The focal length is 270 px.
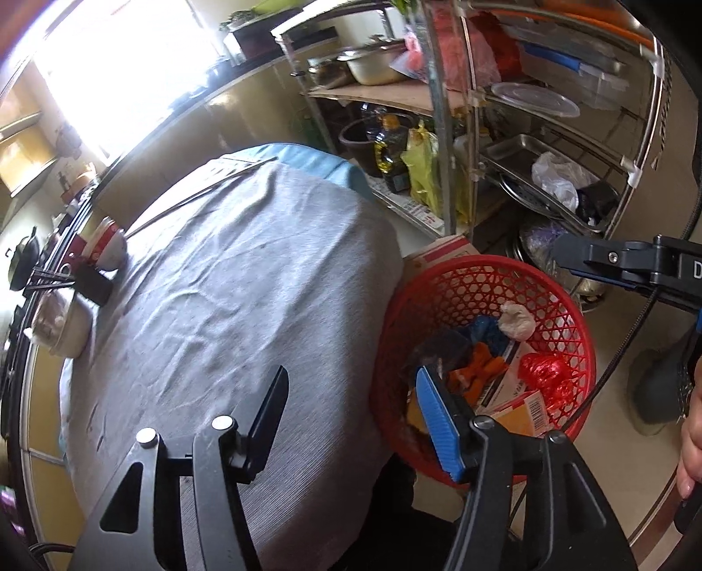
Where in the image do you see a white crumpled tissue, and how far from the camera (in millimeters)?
(517,321), 273 millimeters

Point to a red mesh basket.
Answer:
[465, 286]

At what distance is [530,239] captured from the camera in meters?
0.576

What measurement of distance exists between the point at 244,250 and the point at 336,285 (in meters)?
0.155

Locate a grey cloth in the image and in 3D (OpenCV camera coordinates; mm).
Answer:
[228,308], at (-136, 7, 280)

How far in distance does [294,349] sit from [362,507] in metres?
0.160

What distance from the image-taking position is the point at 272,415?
0.088 m

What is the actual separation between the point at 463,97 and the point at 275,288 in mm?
468

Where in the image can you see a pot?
[61, 325]

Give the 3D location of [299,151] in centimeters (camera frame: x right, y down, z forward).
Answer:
(-9.0, -26.7, 42.1)

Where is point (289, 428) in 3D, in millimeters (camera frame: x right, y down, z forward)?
(-48, 101, 196)

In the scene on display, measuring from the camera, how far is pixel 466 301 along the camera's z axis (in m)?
0.323

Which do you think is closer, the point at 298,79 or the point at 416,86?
the point at 416,86

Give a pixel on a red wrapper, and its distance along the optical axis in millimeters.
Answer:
(548,374), 215 millimeters

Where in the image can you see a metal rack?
[452, 132]

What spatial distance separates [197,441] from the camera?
62 mm

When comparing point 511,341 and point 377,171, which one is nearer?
point 511,341

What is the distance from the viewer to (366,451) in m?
0.199

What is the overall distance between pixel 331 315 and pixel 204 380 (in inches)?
6.04

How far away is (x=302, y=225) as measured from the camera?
304 mm

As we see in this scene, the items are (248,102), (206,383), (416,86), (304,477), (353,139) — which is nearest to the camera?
(304,477)

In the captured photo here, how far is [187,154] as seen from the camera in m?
1.135

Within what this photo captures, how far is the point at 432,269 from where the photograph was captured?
0.288 meters
